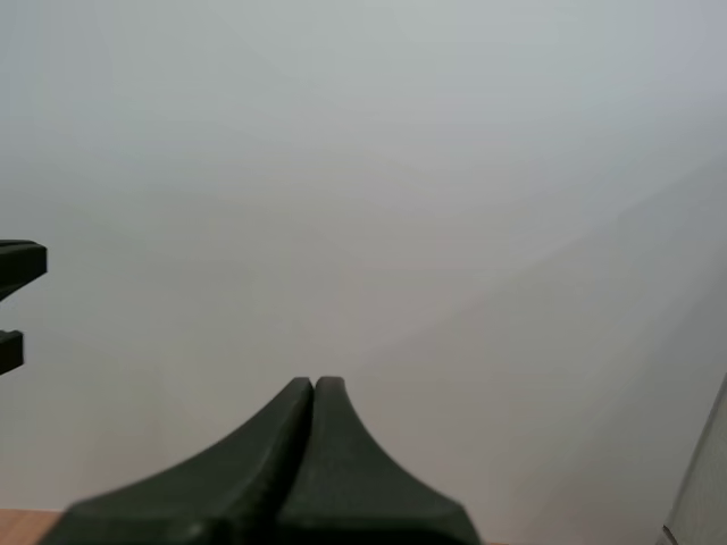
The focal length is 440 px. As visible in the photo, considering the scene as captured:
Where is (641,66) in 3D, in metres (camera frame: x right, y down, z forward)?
(0.252, -0.193, 0.399)

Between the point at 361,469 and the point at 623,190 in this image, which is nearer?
the point at 361,469

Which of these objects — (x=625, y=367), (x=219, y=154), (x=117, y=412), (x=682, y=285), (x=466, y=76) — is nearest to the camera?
(x=466, y=76)

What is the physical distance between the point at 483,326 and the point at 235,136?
338mm

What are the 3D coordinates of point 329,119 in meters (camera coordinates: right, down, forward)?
(-0.035, -0.152, 0.425)

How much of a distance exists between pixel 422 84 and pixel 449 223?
0.455 feet

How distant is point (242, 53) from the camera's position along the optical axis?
0.40m

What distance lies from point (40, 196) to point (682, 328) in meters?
0.73

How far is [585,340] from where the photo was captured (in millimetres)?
513

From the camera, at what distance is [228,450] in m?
0.07

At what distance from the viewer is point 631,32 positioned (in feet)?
1.27

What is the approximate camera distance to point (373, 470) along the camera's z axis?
2.65 inches

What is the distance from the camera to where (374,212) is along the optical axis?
1.513 feet

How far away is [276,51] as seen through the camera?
15.84 inches

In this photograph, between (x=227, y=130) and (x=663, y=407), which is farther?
(x=663, y=407)

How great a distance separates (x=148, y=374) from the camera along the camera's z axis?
56.2 cm

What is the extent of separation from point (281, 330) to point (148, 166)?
229 mm

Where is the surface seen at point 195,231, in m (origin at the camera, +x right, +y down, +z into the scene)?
(-0.185, -0.050, 0.478)

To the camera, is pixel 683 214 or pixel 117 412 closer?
pixel 683 214

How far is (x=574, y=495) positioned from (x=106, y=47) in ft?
2.54

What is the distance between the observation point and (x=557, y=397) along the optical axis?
1.793ft

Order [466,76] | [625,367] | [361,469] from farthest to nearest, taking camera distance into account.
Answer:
[625,367] → [466,76] → [361,469]

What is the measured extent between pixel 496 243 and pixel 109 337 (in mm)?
476
